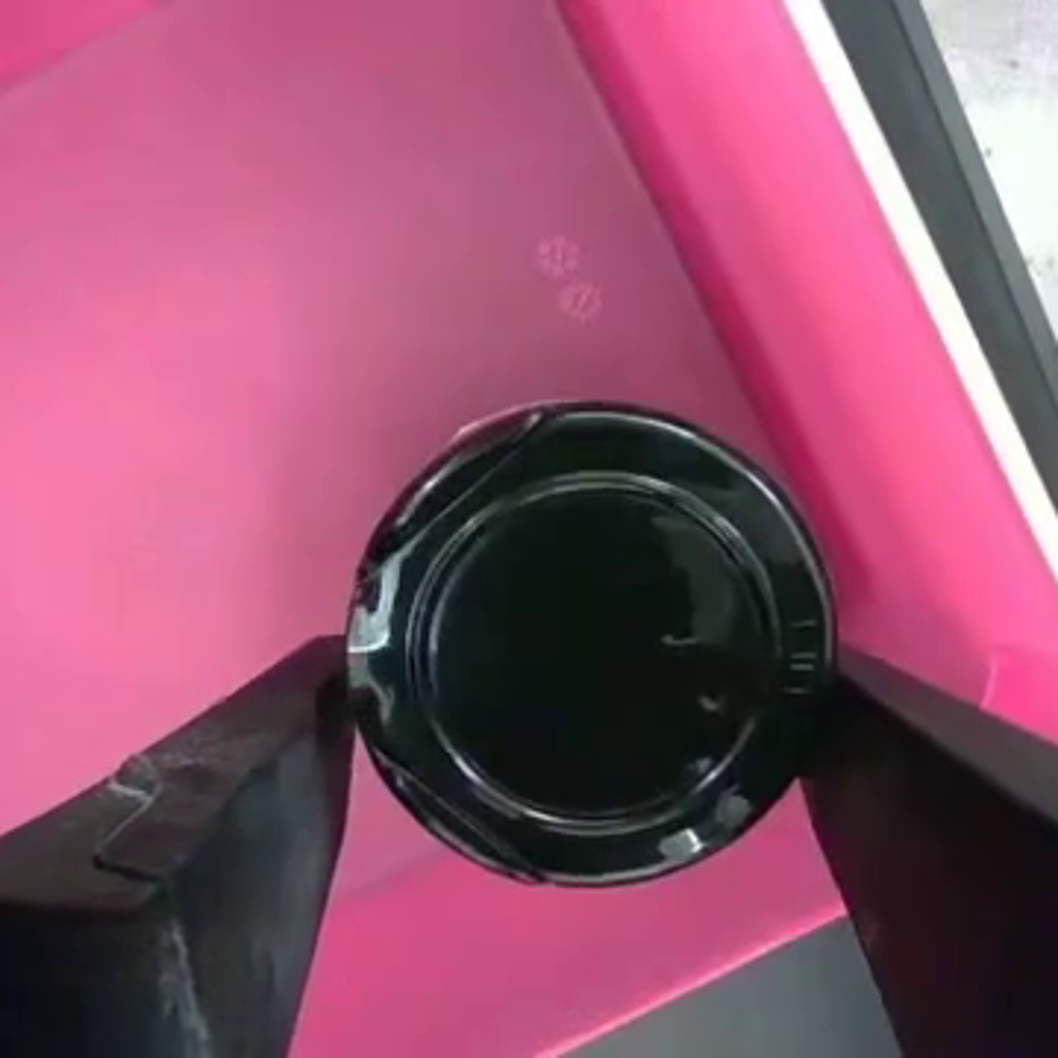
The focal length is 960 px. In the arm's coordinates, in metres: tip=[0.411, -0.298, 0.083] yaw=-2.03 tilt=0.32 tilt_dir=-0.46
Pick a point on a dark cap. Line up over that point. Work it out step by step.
Dark cap: at (589, 642)
Spot straight below the gripper: (595, 682)
Gap right in the image ~ -0.003 m
Gap up in the image ~ 0.008 m
Image right, in the arm's axes = (cos(yaw), sin(yaw)) = (cos(-2.03), sin(-2.03)) = (-0.443, -0.896)
Image up, in the arm's axes = (-sin(yaw), cos(yaw)) = (0.896, -0.443)
Move = gap right * image right + gap up * image up = -0.003 * (-0.443, -0.896) + 0.008 * (0.896, -0.443) = (0.008, -0.001) m
Goal = tip + move = (0.411, -0.298) + (0.008, -0.001) = (0.419, -0.299) m
Distance to move = sqrt(0.008**2 + (-0.001)**2) = 0.008 m
Lined up before moving (within 0.02 m)? 0.008 < 0.02, so yes
